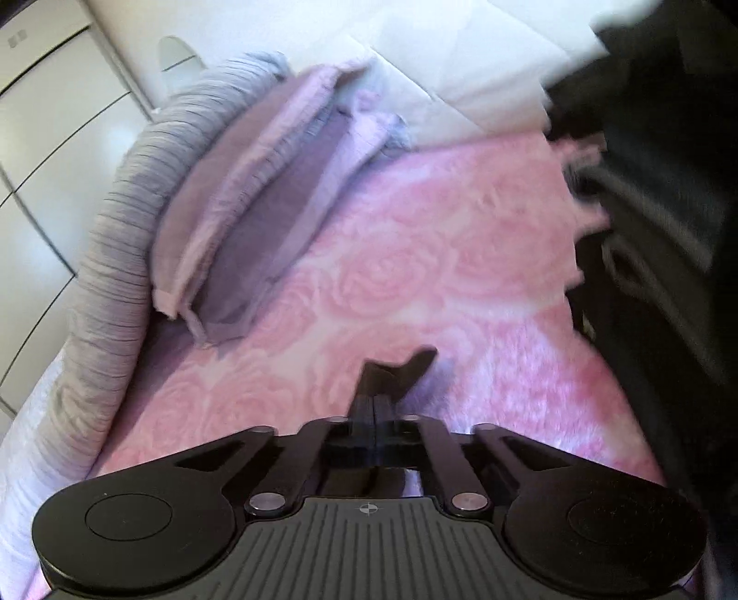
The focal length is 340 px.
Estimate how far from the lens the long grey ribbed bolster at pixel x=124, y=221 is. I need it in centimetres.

I'd estimate 33.5 cm.

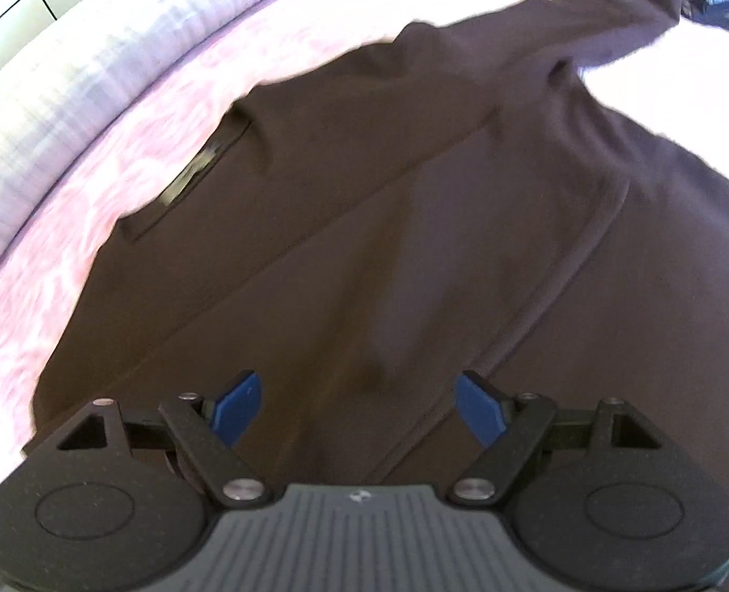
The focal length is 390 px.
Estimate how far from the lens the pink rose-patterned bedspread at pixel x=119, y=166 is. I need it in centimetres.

I'd estimate 31.9 cm.

